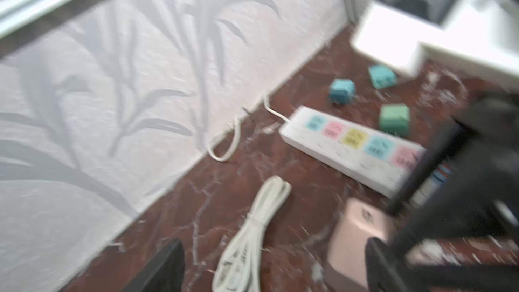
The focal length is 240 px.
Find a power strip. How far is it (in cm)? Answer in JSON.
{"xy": [375, 157], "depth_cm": 34.6}
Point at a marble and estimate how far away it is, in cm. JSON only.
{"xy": [200, 213], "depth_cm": 45.5}
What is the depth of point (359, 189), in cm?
35.6
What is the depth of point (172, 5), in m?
0.491
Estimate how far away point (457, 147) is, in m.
0.133
